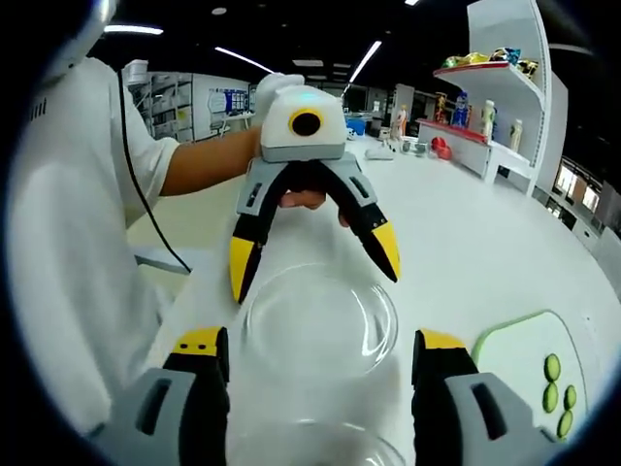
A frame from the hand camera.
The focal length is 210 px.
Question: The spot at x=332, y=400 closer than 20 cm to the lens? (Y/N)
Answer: Y

